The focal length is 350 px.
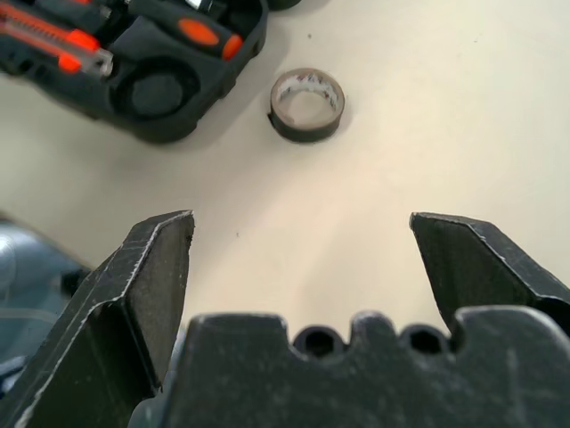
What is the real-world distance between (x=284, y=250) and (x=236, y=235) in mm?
31

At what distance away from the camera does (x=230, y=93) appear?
0.833ft

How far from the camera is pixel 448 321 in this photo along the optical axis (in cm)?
8.6

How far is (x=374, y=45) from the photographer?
0.273m

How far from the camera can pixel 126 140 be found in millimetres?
237

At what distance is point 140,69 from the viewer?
0.235 m

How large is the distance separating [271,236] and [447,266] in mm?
140

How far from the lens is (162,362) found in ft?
0.233

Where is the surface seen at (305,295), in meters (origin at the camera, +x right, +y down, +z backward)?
(0.014, 0.047, -0.205)

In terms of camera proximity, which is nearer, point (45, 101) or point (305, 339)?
point (305, 339)

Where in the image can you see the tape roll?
[306, 104]

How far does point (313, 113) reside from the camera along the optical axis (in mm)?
244

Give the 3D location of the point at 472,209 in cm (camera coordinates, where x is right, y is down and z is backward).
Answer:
(12.2, -0.3, -22.5)

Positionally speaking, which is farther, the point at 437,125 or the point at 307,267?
the point at 437,125

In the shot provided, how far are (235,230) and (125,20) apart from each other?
178 mm

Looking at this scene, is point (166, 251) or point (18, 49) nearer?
point (166, 251)

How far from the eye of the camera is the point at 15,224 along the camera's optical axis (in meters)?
0.216

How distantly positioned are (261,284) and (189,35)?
0.175 m
